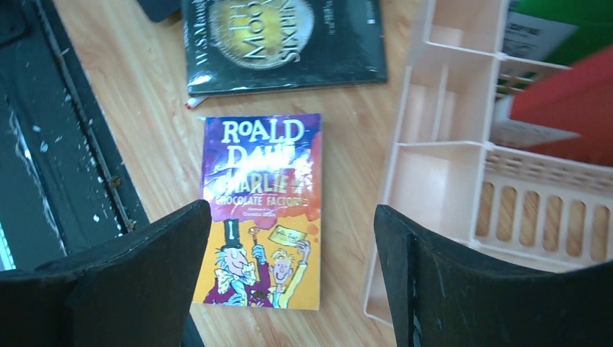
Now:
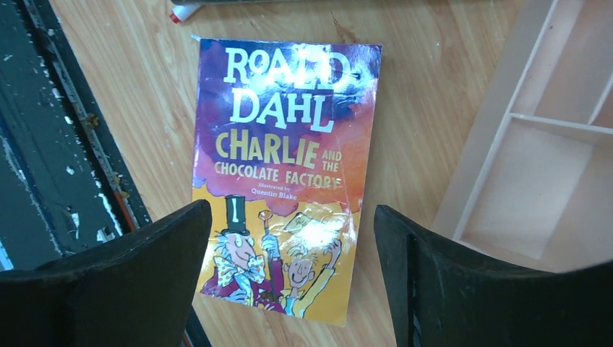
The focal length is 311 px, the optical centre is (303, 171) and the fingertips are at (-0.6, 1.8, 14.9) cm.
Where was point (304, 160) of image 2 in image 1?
[279, 188]
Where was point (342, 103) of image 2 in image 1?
[300, 149]
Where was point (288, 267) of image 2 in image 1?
[272, 268]
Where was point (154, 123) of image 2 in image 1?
[168, 176]
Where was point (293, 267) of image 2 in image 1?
[277, 267]
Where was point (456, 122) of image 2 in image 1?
[374, 157]
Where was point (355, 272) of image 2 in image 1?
[321, 265]
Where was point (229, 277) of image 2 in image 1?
[227, 284]
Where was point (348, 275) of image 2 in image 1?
[317, 267]
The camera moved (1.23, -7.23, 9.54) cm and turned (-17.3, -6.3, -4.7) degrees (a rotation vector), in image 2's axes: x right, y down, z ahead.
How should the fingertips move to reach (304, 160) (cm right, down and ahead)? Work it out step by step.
Match in image 1: (279, 188)
Lens distortion: small
With the camera's turn undone = (279, 188) rotated by (17.3, 6.3, 4.7) degrees = (316, 92)
Shift in y = 92 − 160 = -68 px
Pixels from centre = 92 − 171 = -79 px
Depth = (focal length × move down − pixels from centre × move ahead) / shift = (311 × (-7.23) − (-79) × 9.54) / (-68) = (-2248.53 − (-753.66)) / (-68) = -1494.87 / (-68) = 22.0 cm
Right of the camera = (x − centre x) × depth / focal length = (304 − 303) × 22.0 / 311 = 0.1 cm
Down from the camera = (y − centre y) × depth / focal length = (160 − 171) × 22.0 / 311 = -0.8 cm
From the fingertips = (right, down, depth) − fingertips = (0.1, -0.8, 22.0) − (-0.6, 1.8, 14.9) = (0.7, -2.6, 7.1) cm
Between the fingers? no
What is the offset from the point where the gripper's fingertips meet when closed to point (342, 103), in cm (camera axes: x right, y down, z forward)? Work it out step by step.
Match in image 1: (300, 149)
Lens distortion: small
With the camera's turn undone = (300, 149) rotated by (17.3, 6.3, 4.7) degrees = (342, 50)
Shift in y = 50 − 103 = -53 px
Pixels from centre = 50 − 171 = -121 px
Depth = (focal length × move down − pixels from centre × move ahead) / shift = (311 × (-7.23) − (-121) × 9.54) / (-53) = (-2248.53 − (-1154.34)) / (-53) = -1094.19 / (-53) = 20.6 cm
Right of the camera = (x − centre x) × depth / focal length = (342 − 303) × 20.6 / 311 = 2.6 cm
Down from the camera = (y − centre y) × depth / focal length = (103 − 171) × 20.6 / 311 = -4.5 cm
From the fingertips = (right, down, depth) − fingertips = (2.6, -4.5, 20.6) − (-0.6, 1.8, 14.9) = (3.2, -6.3, 5.7) cm
Between the fingers? no
